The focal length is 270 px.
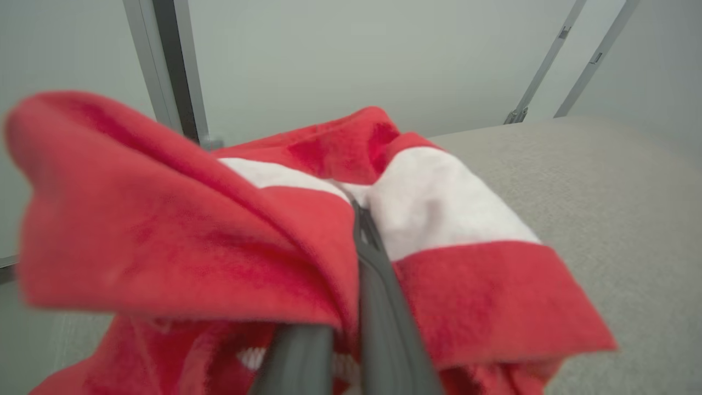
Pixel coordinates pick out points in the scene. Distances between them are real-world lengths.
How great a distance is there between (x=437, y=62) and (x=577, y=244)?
55.8cm

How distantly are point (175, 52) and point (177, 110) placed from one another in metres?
0.09

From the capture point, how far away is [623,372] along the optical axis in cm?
14.1

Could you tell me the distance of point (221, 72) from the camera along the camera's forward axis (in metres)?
0.42

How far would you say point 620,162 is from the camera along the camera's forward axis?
36.0cm

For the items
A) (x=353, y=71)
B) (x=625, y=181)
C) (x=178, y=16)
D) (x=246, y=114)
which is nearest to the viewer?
(x=625, y=181)

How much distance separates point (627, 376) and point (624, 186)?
10.38 inches

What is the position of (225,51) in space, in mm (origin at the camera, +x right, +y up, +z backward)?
(-191, 223, -407)

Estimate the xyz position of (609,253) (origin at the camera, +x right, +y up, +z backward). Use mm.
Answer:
(218, -49, -213)

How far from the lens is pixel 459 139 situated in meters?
0.38

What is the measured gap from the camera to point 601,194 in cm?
28.3

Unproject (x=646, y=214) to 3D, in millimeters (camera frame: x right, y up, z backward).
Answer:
(315, -21, -265)

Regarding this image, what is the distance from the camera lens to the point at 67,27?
0.30 metres

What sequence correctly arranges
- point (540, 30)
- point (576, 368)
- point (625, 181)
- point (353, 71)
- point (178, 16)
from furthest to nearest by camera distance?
point (540, 30), point (353, 71), point (178, 16), point (625, 181), point (576, 368)

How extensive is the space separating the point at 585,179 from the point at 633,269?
138 mm

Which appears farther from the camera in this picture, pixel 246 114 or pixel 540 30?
pixel 540 30

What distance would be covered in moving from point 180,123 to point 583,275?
554 millimetres

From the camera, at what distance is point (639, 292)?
0.18 m

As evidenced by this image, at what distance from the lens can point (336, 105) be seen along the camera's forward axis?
1.900 ft

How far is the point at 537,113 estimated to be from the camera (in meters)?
0.99

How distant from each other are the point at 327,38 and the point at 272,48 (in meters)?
0.10

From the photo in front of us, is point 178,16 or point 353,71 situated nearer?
point 178,16

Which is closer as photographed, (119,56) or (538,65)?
(119,56)
